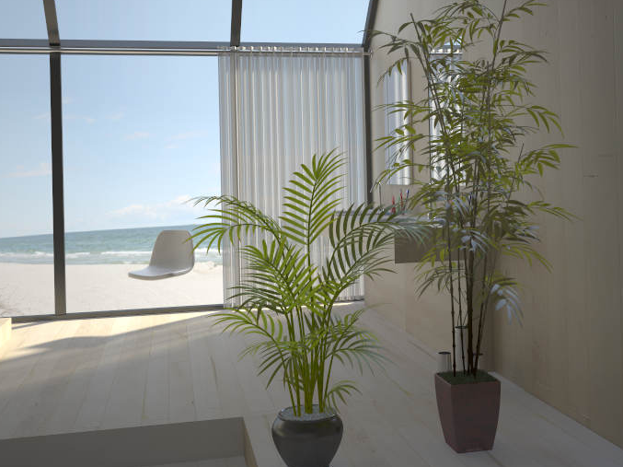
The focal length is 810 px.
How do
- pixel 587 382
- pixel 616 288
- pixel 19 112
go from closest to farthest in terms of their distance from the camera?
pixel 616 288 → pixel 587 382 → pixel 19 112

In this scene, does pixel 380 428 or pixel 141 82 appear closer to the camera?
pixel 380 428

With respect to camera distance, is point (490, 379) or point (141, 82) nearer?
point (490, 379)

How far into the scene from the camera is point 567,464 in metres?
2.96

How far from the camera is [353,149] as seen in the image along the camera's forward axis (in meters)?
6.67

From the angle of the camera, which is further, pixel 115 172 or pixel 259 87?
pixel 115 172

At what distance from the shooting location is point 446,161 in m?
2.99

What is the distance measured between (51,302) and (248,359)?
40.5 feet

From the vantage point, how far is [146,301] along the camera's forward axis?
660 inches

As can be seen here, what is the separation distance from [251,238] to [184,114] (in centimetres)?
1049

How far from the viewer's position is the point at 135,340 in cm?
557

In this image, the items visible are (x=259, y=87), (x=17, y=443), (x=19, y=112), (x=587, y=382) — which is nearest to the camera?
(x=587, y=382)

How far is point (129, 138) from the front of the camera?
648 inches

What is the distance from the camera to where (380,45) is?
6.35 metres

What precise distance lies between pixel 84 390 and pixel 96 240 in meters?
12.5

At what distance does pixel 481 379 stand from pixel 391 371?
1.31 metres

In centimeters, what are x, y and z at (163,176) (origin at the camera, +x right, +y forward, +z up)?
(-298, 1663, 116)

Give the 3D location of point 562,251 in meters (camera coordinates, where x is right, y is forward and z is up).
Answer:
(1.09, 3.48, -0.08)

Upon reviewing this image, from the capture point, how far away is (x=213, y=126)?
16661 mm

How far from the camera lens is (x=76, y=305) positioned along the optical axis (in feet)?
54.0

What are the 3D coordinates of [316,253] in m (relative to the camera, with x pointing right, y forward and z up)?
(0.04, 6.70, -0.16)

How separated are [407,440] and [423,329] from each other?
1.84 meters

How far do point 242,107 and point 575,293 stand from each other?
3722 millimetres
